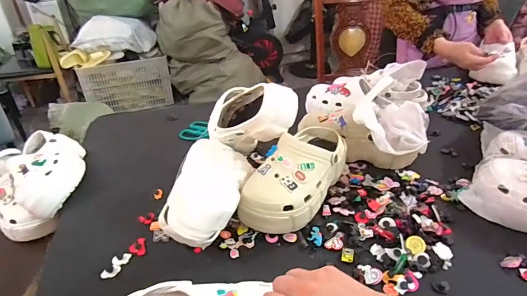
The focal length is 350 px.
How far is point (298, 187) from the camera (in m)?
0.59
